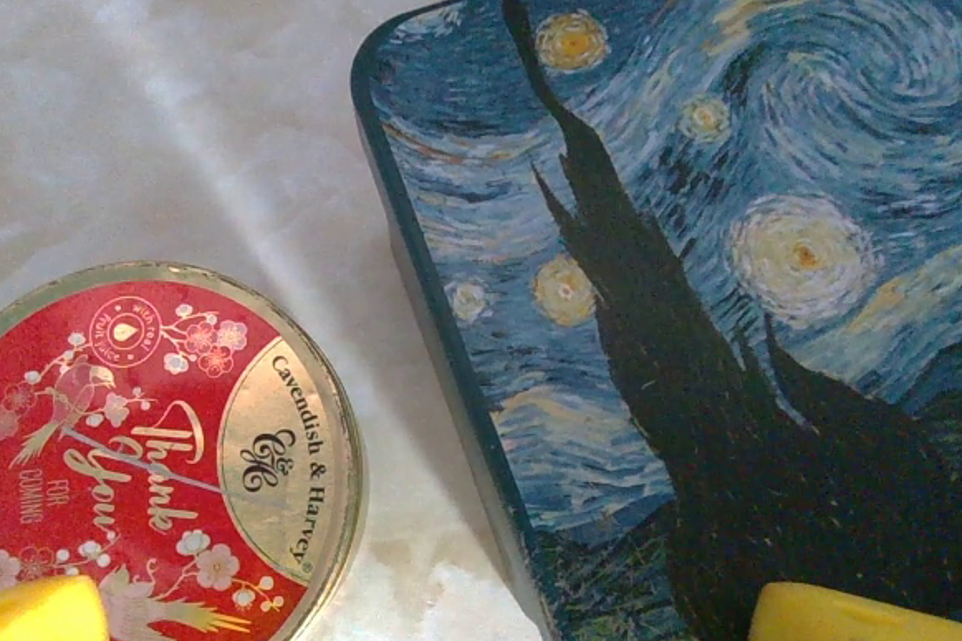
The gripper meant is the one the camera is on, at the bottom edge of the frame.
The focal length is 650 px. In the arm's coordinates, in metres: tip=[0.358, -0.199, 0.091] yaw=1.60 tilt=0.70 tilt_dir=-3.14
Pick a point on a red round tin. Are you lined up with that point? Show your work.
Red round tin: at (134, 504)
Where the gripper would land if lowered straight down: (417, 580)
Gap right in the image ≈ -0.061 m
Gap up in the image ≈ 0.017 m
Image right, in the arm's axes = (cos(yaw), sin(yaw)) = (cos(1.60), sin(1.60)) = (-0.029, 1.000)
Image up, in the arm's axes = (-sin(yaw), cos(yaw)) = (-1.000, -0.029)
Move = gap right × image right + gap up × image up = -0.061 × (-0.029, 1.000) + 0.017 × (-1.000, -0.029) = (-0.015, -0.061) m
Goal = tip + move = (0.358, -0.199) + (-0.015, -0.061) = (0.343, -0.260) m
Distance to move = √((-0.015)² + (-0.061)²) = 0.063 m
Lined up (within 0.02 m)? 0.063 ≥ 0.02, so no
